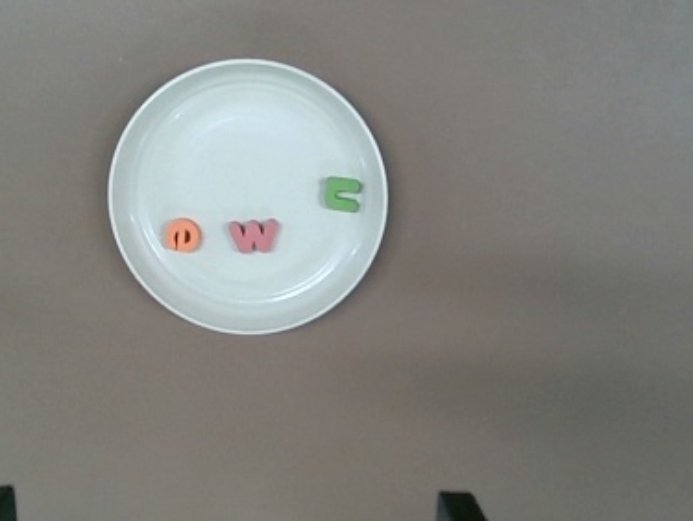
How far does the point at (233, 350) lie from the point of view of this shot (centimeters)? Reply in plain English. The distance from the camera to the point at (233, 350) is 56 cm.
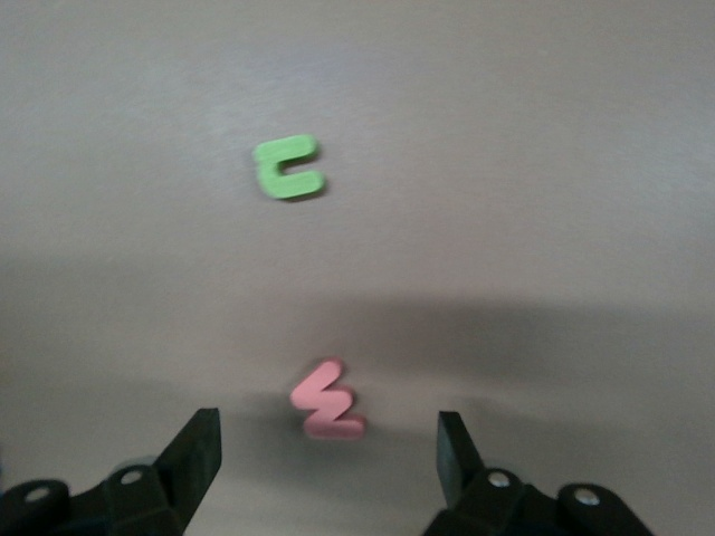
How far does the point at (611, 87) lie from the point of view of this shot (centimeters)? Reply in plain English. The distance from the camera to the point at (611, 87) is 17 cm.
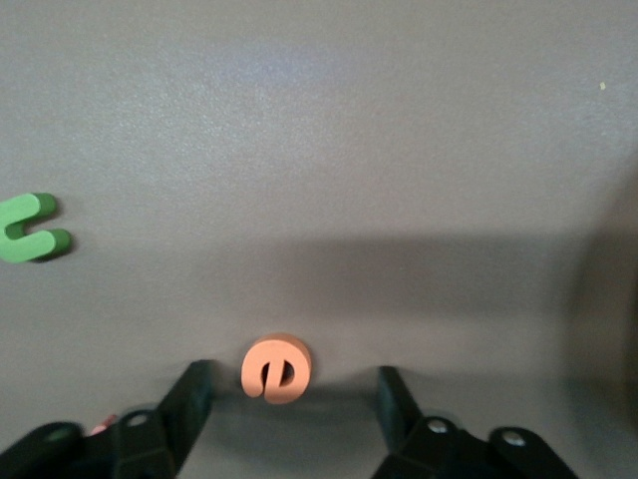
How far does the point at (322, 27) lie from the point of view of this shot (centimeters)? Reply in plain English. The distance from the camera to the point at (322, 27) is 14 cm.
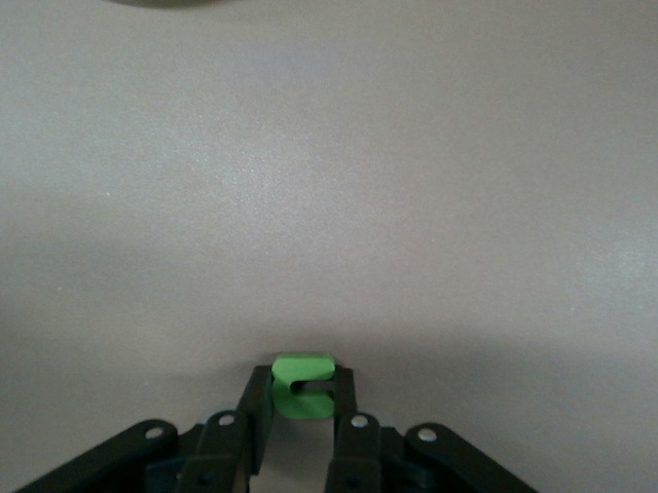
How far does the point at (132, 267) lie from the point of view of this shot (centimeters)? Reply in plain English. The distance from the camera to the point at (132, 267) is 17 cm.
